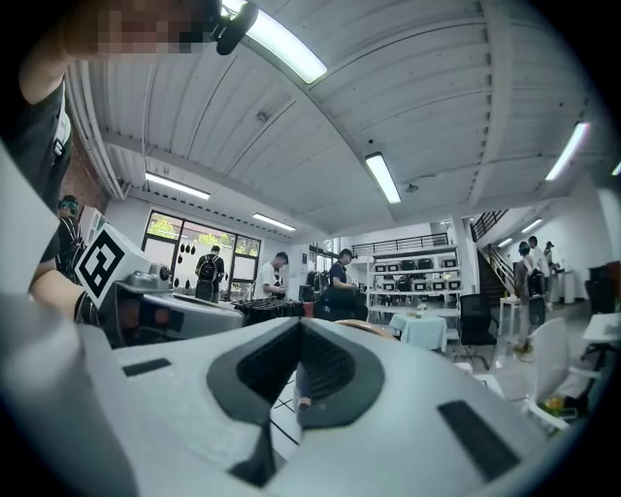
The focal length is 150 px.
Pixel (240,227) has a depth from the camera of 435cm.
The camera sees pixel (380,119) at a depth of 122cm.
Ranking pixel (314,215) and pixel (232,263) by depth, the farther comes out as pixel (232,263).
Pixel (227,274) sits 423cm from the camera.
